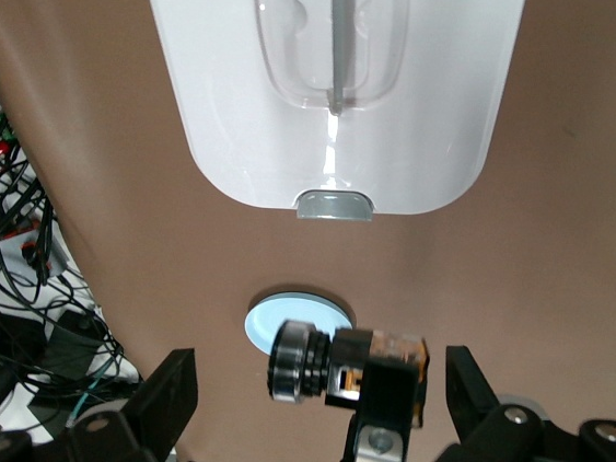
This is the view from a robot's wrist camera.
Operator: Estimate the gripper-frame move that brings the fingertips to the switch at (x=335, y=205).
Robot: Right by 0.1cm, up by 3.3cm, forward by 20.1cm
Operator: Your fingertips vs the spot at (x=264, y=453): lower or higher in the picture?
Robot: Higher
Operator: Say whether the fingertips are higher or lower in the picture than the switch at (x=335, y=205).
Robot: Lower
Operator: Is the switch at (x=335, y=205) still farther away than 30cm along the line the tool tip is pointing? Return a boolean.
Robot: False
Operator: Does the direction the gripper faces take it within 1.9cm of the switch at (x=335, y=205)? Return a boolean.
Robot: False
